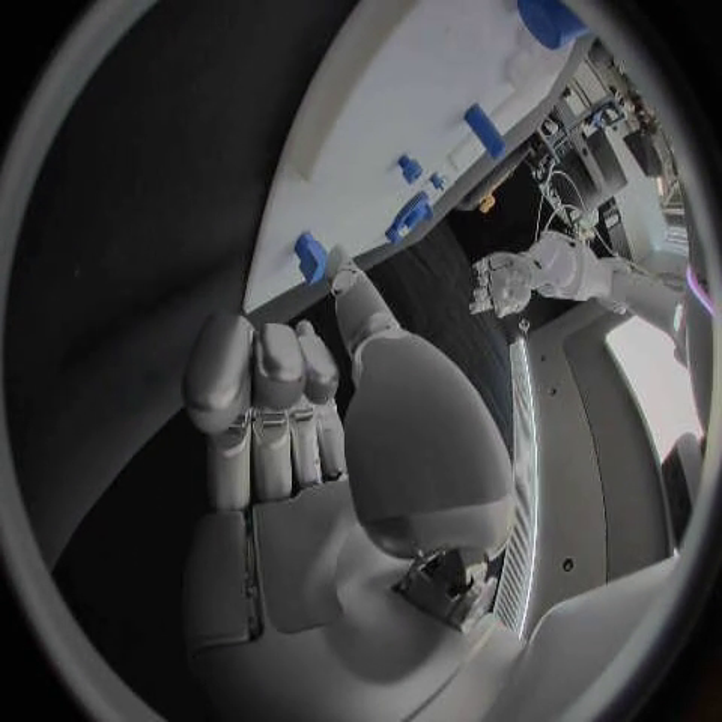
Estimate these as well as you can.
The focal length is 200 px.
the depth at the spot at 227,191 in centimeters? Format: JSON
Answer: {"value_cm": 7.0}
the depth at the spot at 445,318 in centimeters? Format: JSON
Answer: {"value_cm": 124.3}
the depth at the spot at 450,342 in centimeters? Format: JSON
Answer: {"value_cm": 115.8}
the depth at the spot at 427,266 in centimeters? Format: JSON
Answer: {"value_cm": 137.6}
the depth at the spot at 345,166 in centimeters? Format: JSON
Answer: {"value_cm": 8.8}
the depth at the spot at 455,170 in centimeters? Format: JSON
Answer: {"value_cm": 23.8}
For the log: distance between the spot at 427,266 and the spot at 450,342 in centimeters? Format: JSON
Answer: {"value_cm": 51.2}
